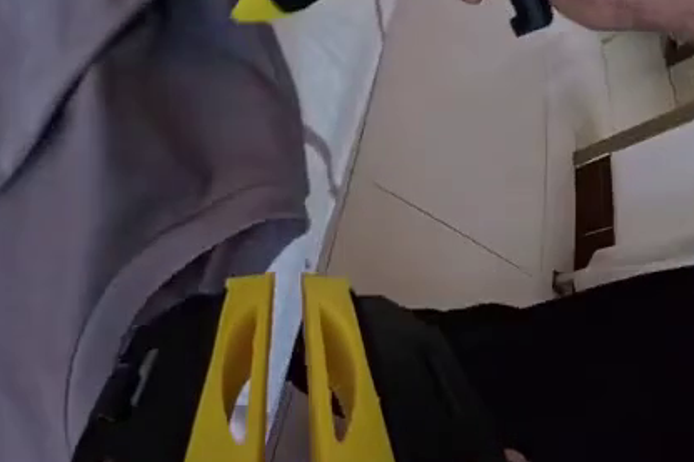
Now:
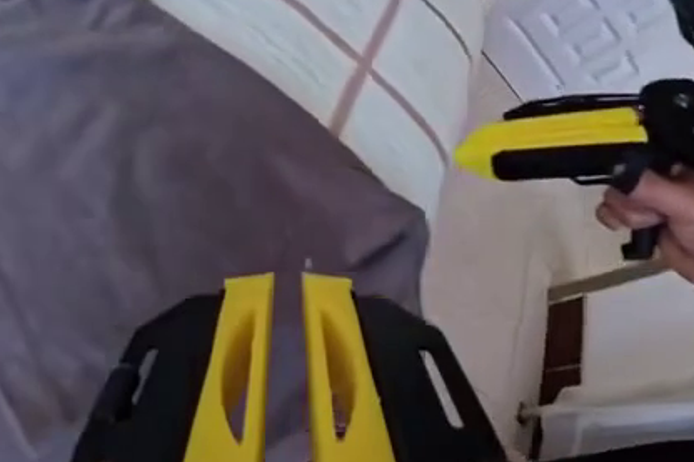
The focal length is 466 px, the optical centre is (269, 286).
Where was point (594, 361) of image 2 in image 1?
[626, 219]
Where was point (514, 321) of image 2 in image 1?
[540, 189]
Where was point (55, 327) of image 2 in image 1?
out of view
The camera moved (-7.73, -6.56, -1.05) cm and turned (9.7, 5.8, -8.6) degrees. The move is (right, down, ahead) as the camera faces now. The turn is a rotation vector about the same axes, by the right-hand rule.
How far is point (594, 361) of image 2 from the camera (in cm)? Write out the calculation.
In image 1: (626, 219)
Lens distortion: too large to triangulate
Depth by eye ~ 122.7 cm
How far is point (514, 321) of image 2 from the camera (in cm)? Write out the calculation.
In image 1: (540, 189)
Lens distortion: too large to triangulate
Depth by eye ~ 139.0 cm
